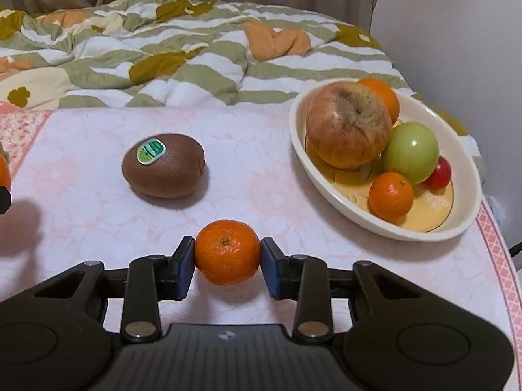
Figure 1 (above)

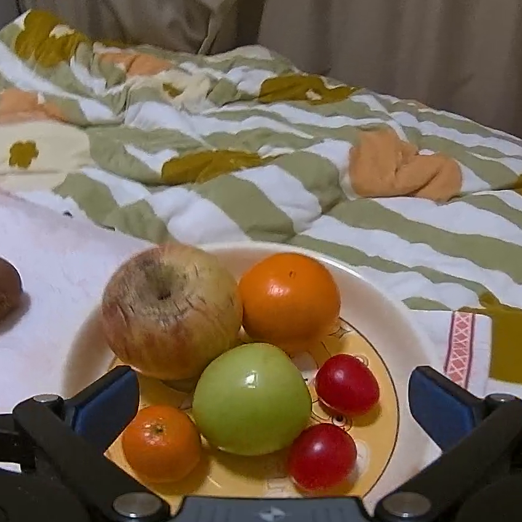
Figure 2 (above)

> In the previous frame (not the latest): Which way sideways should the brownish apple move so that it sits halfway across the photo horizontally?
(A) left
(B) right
(A) left
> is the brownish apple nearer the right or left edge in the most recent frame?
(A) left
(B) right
(A) left
